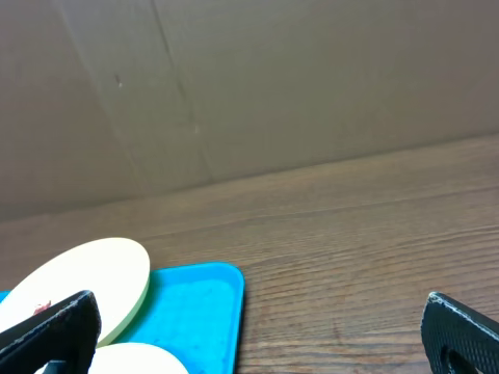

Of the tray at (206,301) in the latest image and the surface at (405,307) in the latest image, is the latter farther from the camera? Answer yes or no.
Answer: No.
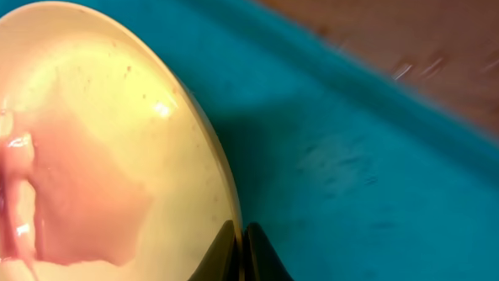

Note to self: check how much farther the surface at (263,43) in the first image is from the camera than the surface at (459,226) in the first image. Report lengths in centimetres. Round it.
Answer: 15
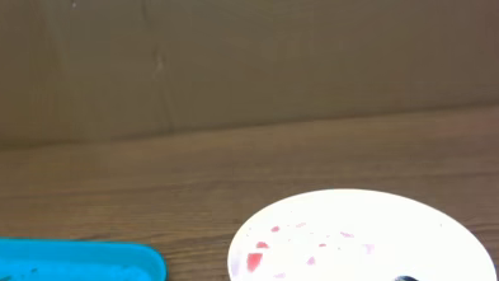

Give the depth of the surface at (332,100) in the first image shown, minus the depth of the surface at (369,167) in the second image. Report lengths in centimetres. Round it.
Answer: 41
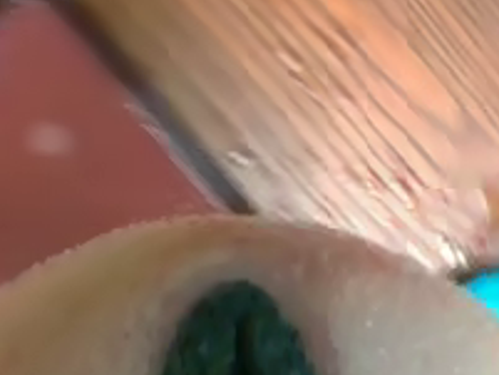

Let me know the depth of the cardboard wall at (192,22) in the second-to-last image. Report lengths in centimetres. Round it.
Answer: 57
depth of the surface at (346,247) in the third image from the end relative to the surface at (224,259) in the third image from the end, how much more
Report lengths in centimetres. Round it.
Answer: 8
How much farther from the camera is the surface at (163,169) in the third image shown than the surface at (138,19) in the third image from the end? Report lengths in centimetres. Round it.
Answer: 37
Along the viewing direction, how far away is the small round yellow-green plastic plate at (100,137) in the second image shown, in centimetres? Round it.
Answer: 12
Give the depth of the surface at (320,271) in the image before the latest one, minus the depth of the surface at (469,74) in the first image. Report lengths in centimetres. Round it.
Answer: -18
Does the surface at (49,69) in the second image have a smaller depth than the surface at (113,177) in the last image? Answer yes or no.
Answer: Yes.
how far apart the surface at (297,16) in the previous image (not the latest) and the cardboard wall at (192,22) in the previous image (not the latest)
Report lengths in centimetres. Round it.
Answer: 14
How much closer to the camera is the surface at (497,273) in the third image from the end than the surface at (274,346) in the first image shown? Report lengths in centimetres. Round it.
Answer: 15
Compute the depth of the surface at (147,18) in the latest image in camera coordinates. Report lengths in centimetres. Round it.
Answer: 36
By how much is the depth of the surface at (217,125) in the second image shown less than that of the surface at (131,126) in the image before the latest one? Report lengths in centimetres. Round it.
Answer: 49
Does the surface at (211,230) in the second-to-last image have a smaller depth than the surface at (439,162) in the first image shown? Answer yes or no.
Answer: Yes.
